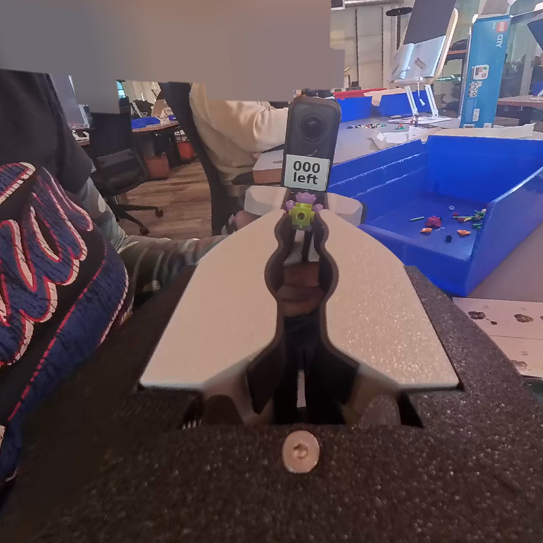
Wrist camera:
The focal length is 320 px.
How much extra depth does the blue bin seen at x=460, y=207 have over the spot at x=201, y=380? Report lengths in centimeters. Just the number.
39.4
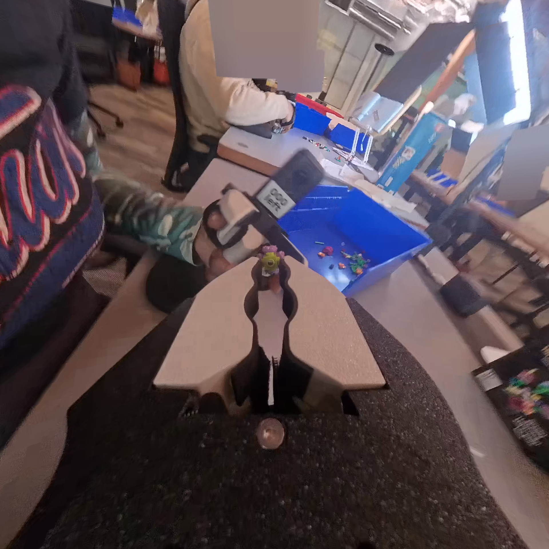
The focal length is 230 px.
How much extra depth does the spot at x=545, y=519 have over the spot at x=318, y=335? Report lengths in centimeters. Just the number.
16.3
